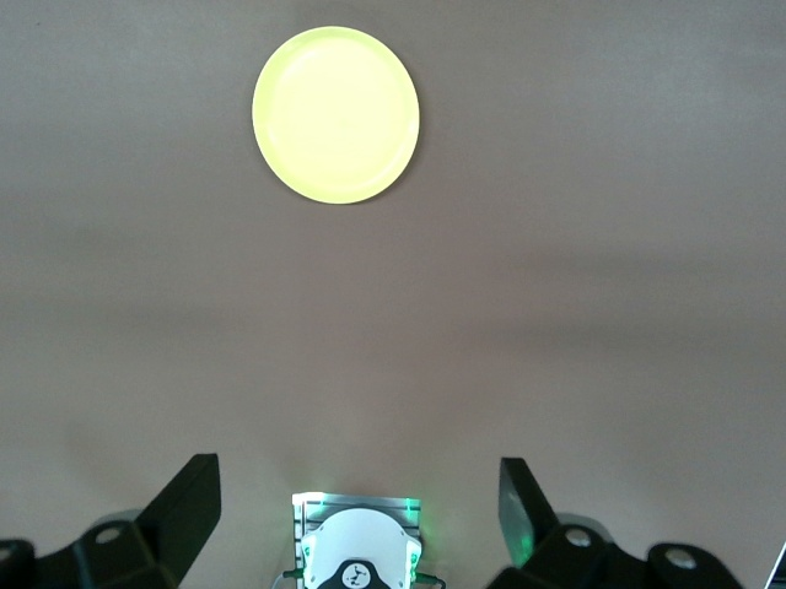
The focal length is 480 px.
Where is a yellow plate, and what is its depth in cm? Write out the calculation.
Position in the image: (334, 109)
Endpoints: (335, 27), (335, 203)
Size in the image = 203 - 27 = 176 px
Real size ≈ 18.7 cm
Distance from the camera = focal length * real size / size in the image = 480 * 18.7 / 176 = 51.0 cm
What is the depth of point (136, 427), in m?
0.684
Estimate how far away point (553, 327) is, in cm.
62.0
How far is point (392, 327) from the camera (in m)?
0.625
